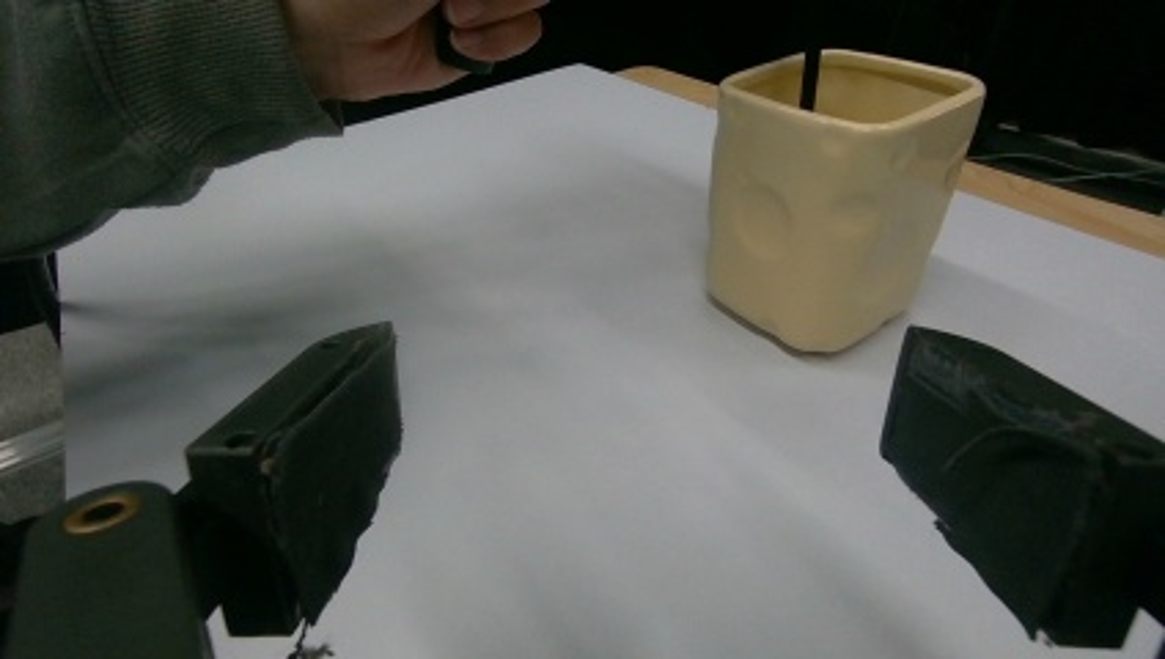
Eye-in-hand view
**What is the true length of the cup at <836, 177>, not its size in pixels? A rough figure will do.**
0.14 meters.

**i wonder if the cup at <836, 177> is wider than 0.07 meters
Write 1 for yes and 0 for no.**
1

